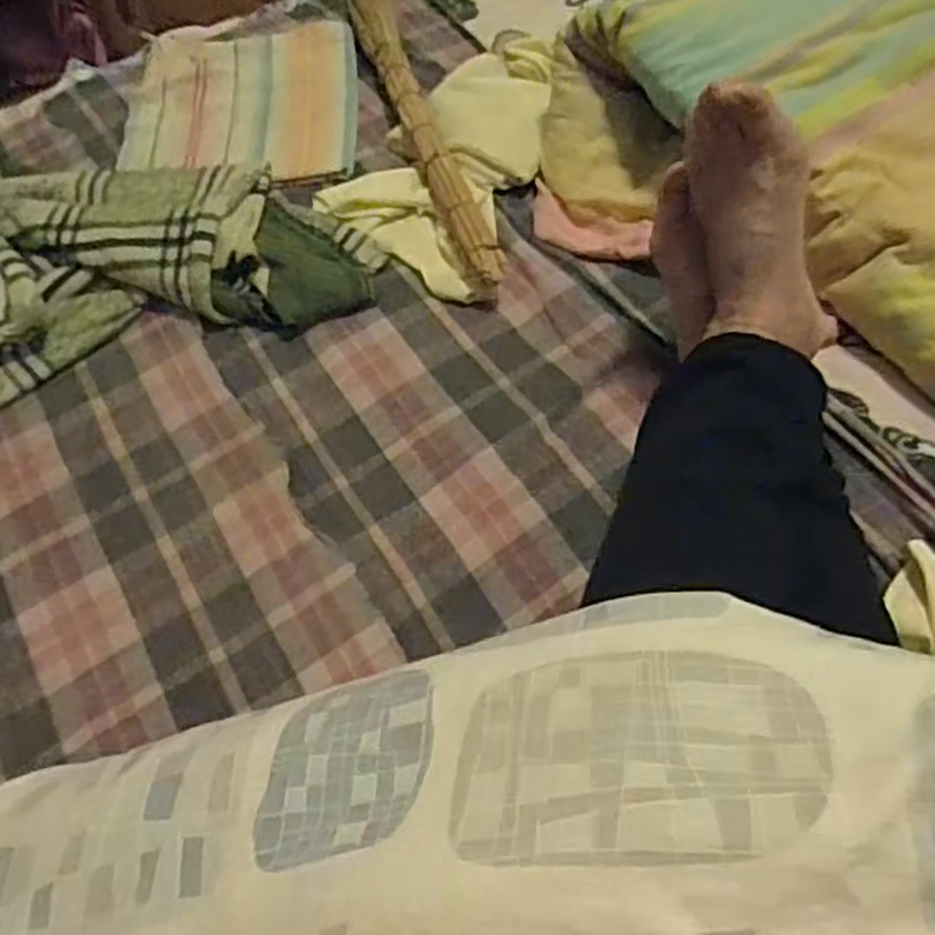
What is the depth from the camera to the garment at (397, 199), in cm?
86.2
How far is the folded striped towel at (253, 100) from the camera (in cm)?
94.1
